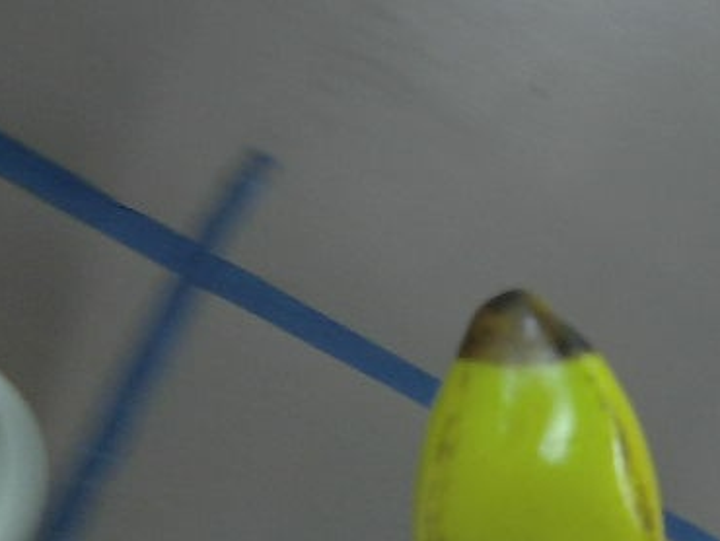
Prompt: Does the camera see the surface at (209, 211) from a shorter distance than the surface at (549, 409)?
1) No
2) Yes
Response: 1)

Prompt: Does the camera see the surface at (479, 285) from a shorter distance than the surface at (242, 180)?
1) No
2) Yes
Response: 1)

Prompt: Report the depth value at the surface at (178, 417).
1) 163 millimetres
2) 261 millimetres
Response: 2)

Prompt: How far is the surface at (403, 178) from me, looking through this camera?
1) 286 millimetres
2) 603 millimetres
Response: 1)

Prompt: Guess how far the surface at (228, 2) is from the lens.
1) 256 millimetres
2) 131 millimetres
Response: 1)

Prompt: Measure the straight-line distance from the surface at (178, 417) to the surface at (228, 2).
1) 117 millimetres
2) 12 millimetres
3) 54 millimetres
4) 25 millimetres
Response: 1)

